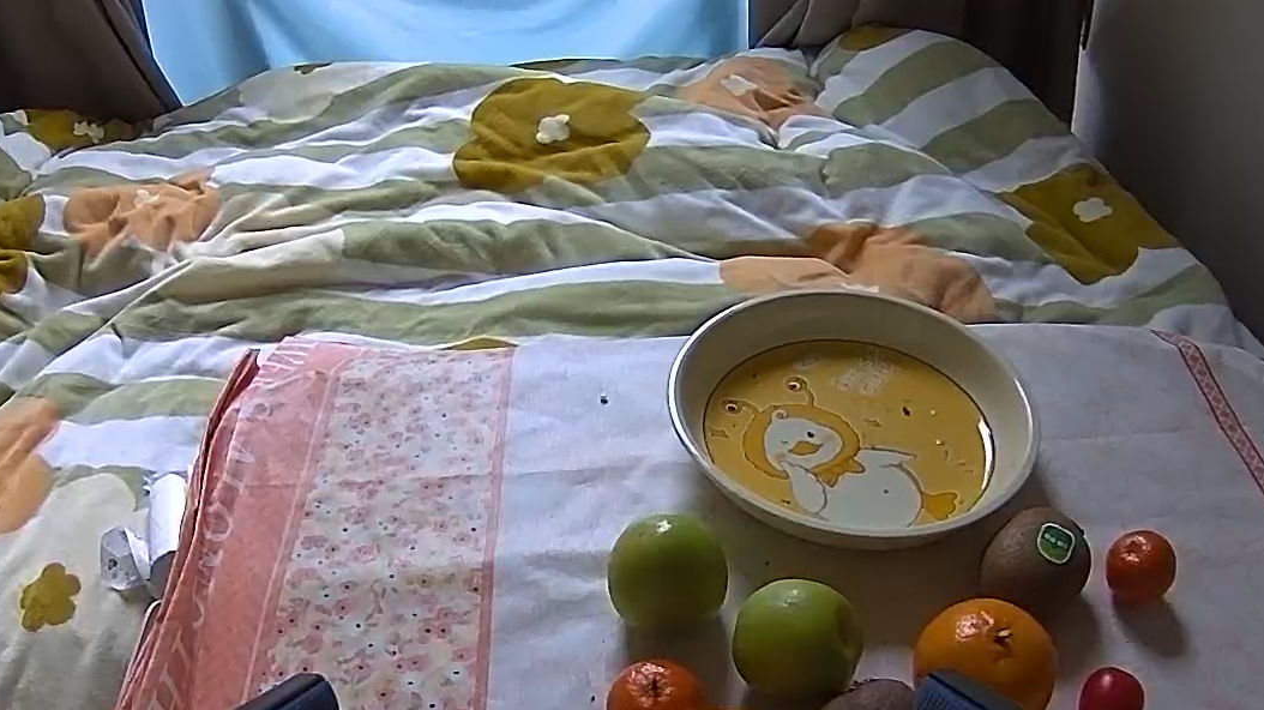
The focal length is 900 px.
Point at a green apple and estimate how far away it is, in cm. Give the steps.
Position in the image: (795, 632)
Edge pixels: (733, 638), (862, 638)
Size in the image = 862 - 733 = 129 px
Actual size ≈ 5.3 cm
Distance = focal length · actual size / size in the image = 900 · 5.3 / 129 = 37.0 cm
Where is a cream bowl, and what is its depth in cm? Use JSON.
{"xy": [762, 324], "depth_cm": 52.4}
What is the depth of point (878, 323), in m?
0.524
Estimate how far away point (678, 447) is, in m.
0.484
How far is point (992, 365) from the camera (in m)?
0.480
